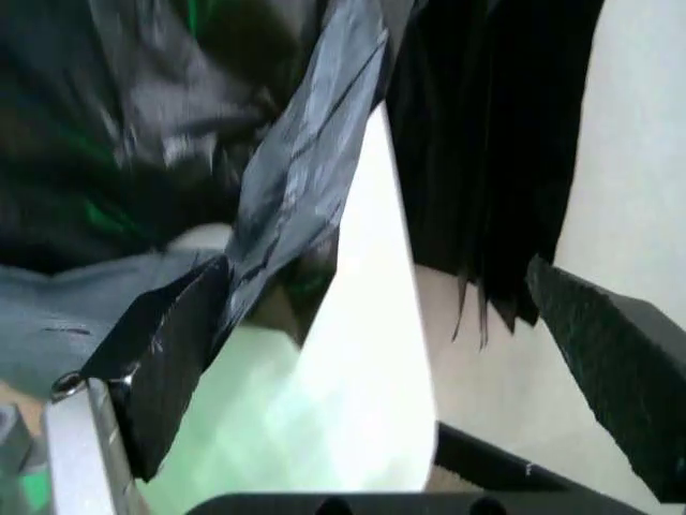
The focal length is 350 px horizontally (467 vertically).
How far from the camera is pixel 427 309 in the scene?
0.447 metres

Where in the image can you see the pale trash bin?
[355, 386]

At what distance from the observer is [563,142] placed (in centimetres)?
29.0

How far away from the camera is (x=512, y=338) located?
405 millimetres

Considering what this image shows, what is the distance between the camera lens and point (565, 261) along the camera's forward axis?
36.3 centimetres

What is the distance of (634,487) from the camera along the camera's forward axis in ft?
1.262

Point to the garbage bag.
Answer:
(300, 160)

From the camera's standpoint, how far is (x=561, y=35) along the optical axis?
0.273 meters
